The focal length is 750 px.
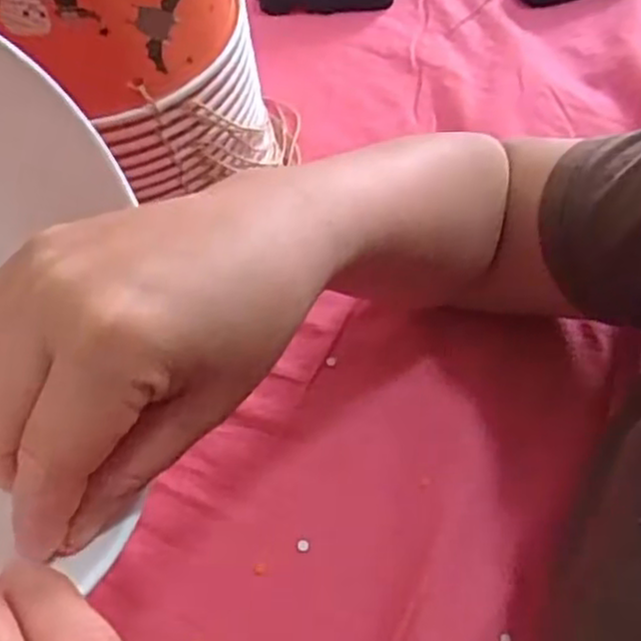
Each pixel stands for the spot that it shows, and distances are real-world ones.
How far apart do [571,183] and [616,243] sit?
0.04m

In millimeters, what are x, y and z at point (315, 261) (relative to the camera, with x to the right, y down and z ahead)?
(-2, -18, 229)

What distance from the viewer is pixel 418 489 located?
369 mm

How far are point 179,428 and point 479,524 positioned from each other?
199mm

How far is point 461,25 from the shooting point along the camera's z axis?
22.46 inches

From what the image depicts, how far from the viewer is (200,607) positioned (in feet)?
1.14

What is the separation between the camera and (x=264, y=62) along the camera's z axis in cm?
54.3

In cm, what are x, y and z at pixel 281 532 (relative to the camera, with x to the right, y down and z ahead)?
(-1.9, 10.3, 36.4)

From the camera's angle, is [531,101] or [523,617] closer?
[523,617]

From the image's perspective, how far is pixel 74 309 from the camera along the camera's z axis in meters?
0.18

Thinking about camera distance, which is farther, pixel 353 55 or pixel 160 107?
pixel 353 55

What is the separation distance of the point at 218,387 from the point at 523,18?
47.8 cm

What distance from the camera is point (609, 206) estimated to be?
0.32 metres

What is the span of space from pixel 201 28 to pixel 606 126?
291mm

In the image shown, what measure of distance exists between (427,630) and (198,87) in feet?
0.90

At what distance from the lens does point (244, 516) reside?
36.5 cm

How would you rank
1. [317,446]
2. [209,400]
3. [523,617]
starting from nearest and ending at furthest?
[209,400]
[523,617]
[317,446]

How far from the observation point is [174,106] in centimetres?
34.7

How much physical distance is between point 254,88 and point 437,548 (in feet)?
0.86

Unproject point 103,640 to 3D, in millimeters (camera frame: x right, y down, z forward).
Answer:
(-50, 74, 175)

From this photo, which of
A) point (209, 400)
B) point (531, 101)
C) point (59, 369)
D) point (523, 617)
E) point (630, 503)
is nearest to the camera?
point (59, 369)

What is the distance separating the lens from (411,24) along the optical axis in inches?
22.76

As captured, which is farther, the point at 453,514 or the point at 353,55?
the point at 353,55
